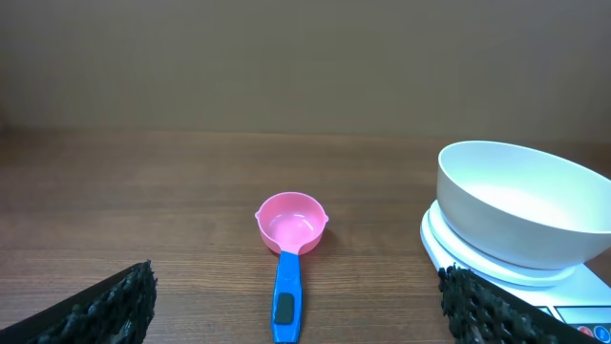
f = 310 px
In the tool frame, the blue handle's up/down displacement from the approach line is 14 centimeters down.
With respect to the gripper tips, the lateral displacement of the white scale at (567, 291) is 24 centimeters right.
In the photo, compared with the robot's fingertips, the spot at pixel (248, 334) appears lower.
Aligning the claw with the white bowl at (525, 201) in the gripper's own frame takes 26 centimeters right and 11 centimeters down.
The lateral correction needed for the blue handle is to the left.
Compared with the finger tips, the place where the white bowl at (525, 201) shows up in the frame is higher.
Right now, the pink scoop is 28 centimeters from the gripper tips.
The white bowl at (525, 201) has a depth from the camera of 36 centimeters.
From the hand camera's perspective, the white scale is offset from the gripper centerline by 15 centimeters down.
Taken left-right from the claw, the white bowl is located 26 centimeters right.
